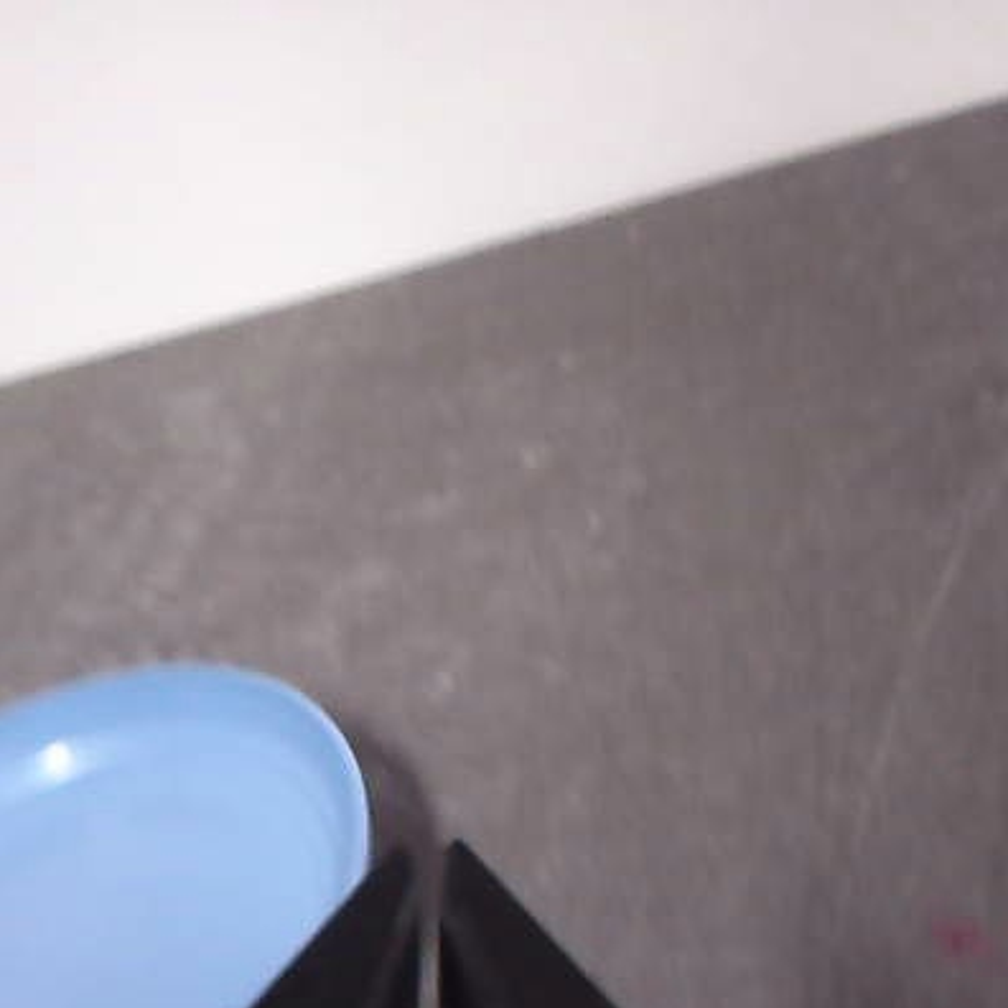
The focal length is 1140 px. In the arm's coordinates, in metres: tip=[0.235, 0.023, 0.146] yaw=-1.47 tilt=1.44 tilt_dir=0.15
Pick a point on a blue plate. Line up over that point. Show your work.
Blue plate: at (21, 966)
Spot straight below the gripper: below the image
Gap right in the image ≈ -0.158 m
Gap up in the image ≈ 0.135 m
Image right, in the arm's axes = (cos(yaw), sin(yaw)) = (cos(-1.47), sin(-1.47)) = (0.101, -0.995)
Image up, in the arm's axes = (-sin(yaw), cos(yaw)) = (0.995, 0.101)
Move = gap right × image right + gap up × image up = -0.158 × (0.101, -0.995) + 0.135 × (0.995, 0.101) = (0.118, 0.171) m
New position = tip + move = (0.235, 0.023) + (0.118, 0.171) = (0.353, 0.194) m
Distance to move = √(0.118² + 0.171²) = 0.208 m
Lined up before the move (within 0.02 m)? 0.208 ≥ 0.02, so no
